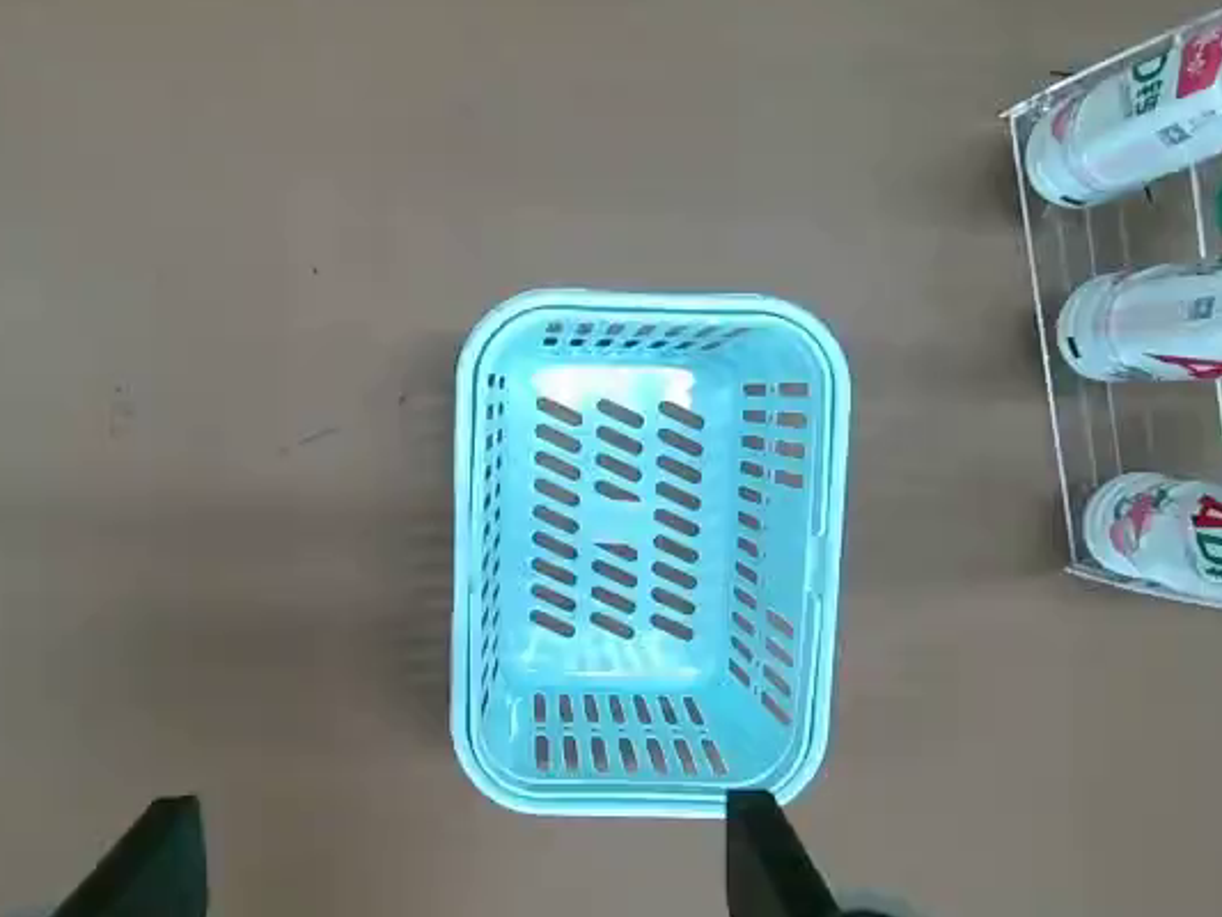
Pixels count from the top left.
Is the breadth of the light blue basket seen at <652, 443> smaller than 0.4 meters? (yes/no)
Yes.

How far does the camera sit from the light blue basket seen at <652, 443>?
0.599 meters.

